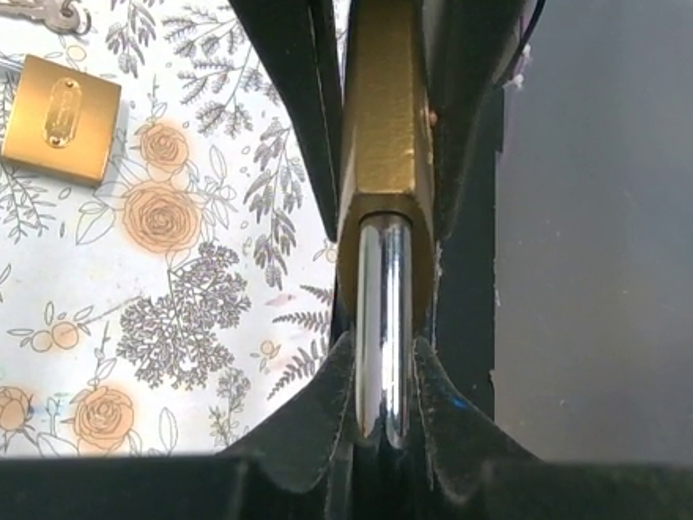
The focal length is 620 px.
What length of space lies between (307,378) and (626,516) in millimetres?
331

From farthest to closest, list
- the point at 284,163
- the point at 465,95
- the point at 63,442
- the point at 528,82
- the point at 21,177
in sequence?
the point at 528,82, the point at 284,163, the point at 21,177, the point at 63,442, the point at 465,95

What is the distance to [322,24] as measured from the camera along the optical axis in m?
0.11

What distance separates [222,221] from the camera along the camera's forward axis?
356mm

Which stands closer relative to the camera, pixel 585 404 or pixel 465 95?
pixel 465 95

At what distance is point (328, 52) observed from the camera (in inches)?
4.52

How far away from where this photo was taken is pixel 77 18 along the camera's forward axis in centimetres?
34.2

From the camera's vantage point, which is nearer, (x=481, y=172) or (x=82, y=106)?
(x=82, y=106)

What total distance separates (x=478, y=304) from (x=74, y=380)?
0.26 m

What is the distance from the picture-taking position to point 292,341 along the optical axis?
357mm

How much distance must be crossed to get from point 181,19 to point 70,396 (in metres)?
0.23

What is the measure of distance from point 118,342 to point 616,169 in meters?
0.48

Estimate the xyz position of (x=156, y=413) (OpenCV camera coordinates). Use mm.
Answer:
(-93, 76, 310)

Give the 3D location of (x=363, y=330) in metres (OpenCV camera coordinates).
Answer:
(0.003, 0.011, 0.093)

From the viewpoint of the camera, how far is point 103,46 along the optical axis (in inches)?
13.69

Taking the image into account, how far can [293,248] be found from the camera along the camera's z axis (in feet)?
1.23

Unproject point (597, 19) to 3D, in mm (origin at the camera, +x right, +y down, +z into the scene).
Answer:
(265, -253, 635)

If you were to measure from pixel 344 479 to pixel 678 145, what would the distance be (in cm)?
70.0

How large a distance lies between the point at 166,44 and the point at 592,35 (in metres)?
0.45

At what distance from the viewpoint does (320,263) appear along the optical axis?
38.1 cm

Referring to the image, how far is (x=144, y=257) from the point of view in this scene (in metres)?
0.33

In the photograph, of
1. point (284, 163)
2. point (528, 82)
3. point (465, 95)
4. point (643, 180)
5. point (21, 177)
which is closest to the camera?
point (465, 95)
